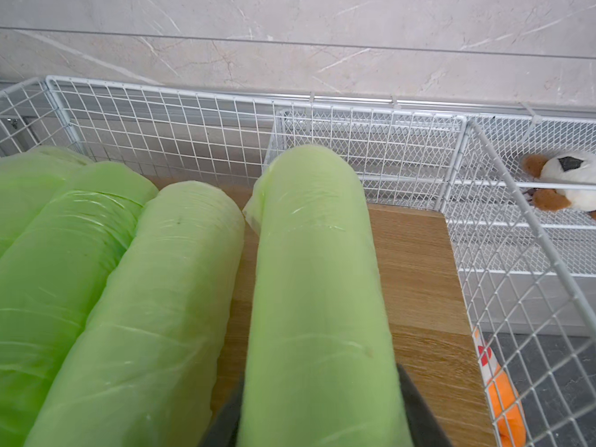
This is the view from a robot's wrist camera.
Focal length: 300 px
Prompt: If a second camera were placed far out along the first camera's view direction, facing back at it, which object would it see as more distant, the brown-and-white plush toy or the lime green roll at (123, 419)?
Response: the lime green roll

Prompt: With the camera turned upside down around its lens axis, which side of the brown-and-white plush toy would the lime green roll be on, left or right?
Response: right

Prompt: If the arm slides the lime green roll to the left in the image, does that move it toward or away from the brown-and-white plush toy?
Response: away from

Prompt: Would it be accurate to say the brown-and-white plush toy is farther from the camera than the lime green roll?
Response: yes

Prompt: Scanning the photo from top to bottom, do you reach the lime green roll after the brown-and-white plush toy?
Response: yes

